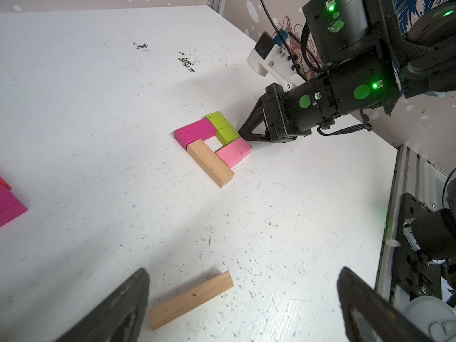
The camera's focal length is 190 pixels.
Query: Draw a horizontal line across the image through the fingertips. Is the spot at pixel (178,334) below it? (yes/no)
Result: yes
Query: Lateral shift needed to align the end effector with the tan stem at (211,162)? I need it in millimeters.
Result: left 44 millimeters
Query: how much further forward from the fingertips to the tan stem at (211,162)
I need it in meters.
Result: 0.186 meters
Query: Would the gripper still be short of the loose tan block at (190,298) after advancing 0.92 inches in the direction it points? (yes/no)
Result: yes
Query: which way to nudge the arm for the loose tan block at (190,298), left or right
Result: left
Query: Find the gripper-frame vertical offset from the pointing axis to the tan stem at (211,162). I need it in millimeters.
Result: down 31 millimeters
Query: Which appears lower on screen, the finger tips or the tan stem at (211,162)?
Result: the finger tips
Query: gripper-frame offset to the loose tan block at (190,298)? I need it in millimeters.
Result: left 47 millimeters, then down 89 millimeters, then forward 42 millimeters
